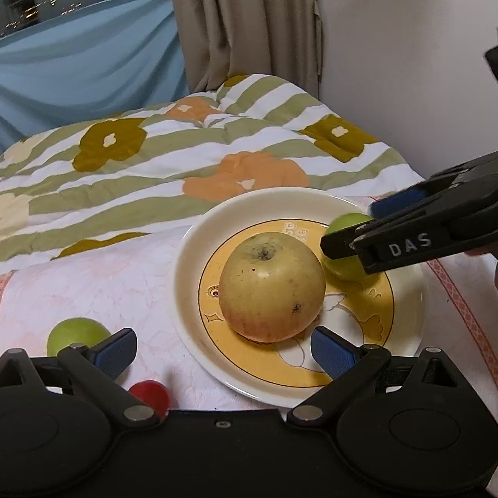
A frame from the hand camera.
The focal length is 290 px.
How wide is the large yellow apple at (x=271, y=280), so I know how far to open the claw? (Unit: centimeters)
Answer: Around 7 centimeters, I'd say.
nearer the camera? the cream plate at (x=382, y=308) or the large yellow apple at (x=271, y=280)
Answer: The large yellow apple is nearer.
